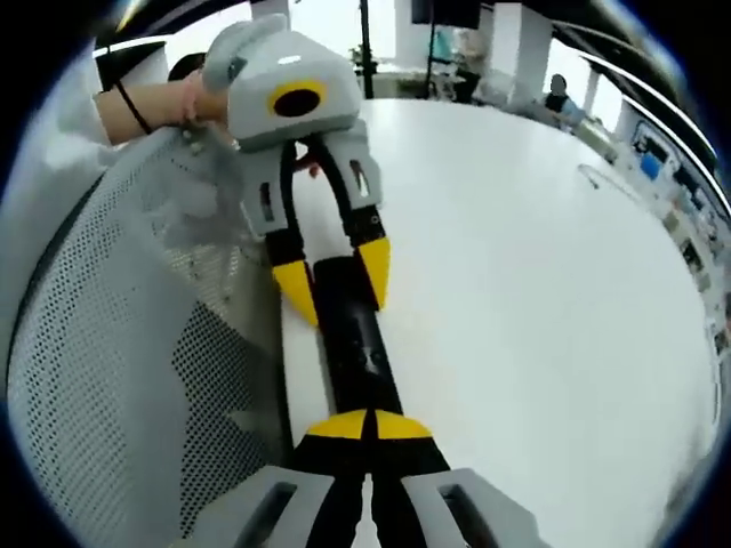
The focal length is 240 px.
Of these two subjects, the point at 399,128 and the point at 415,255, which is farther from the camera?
the point at 399,128

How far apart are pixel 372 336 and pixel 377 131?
39.1cm

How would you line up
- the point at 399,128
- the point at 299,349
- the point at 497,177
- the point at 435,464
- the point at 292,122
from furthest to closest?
the point at 399,128 → the point at 497,177 → the point at 299,349 → the point at 292,122 → the point at 435,464

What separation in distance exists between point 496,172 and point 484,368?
29.5 centimetres

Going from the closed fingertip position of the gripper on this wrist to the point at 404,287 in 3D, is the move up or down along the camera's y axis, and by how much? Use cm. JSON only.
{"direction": "up", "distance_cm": 6.0}

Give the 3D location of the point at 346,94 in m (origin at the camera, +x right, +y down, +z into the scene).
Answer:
(-0.010, -0.101, 0.091)

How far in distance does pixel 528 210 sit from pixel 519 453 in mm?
271

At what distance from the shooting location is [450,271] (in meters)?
0.194

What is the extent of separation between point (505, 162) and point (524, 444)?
15.93 inches

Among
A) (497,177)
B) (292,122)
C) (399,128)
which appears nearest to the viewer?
(292,122)

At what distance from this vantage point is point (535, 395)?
134mm

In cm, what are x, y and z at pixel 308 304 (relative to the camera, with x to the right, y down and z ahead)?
(-3.7, 0.7, 15.4)

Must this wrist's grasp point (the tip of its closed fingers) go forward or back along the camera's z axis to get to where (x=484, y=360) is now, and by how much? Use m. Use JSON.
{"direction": "forward", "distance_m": 0.025}

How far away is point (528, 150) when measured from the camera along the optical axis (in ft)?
1.215

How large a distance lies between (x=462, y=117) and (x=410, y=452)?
68.1cm

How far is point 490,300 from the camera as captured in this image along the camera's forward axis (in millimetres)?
178

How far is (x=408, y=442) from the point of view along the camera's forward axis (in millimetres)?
74

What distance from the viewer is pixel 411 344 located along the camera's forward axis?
6.38 inches

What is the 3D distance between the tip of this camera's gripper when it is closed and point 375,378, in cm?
1.1

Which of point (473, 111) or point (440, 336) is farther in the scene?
point (473, 111)

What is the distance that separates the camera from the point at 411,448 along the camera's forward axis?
2.76 inches

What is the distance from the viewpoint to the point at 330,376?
5.61 inches

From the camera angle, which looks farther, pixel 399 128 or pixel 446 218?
pixel 399 128

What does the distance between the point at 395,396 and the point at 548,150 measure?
0.666m

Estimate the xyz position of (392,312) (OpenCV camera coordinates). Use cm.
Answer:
(1.9, 1.4, 17.6)

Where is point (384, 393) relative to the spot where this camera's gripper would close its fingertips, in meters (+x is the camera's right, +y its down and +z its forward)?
(-0.001, 0.001, 0.001)

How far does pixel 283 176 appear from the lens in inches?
5.36
